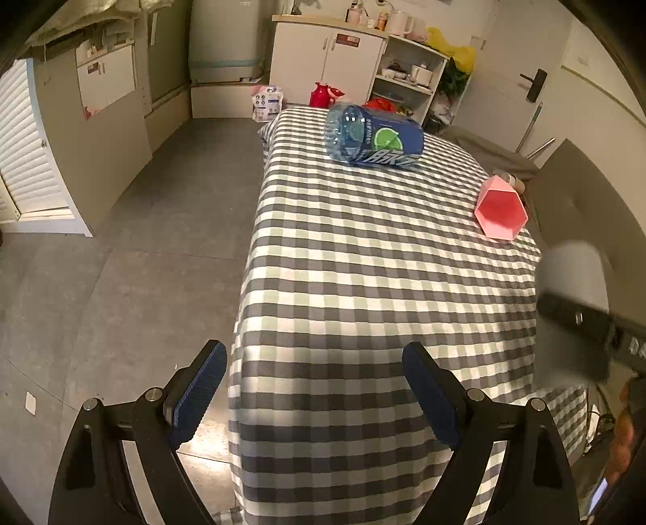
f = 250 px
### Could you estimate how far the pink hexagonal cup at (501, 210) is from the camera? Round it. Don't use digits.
Nine inches.

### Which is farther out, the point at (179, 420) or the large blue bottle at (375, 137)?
The large blue bottle at (375, 137).

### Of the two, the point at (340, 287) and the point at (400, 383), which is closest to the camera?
The point at (400, 383).

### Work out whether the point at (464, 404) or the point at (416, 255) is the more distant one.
The point at (416, 255).

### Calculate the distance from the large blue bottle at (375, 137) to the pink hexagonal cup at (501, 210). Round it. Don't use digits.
Seven inches.

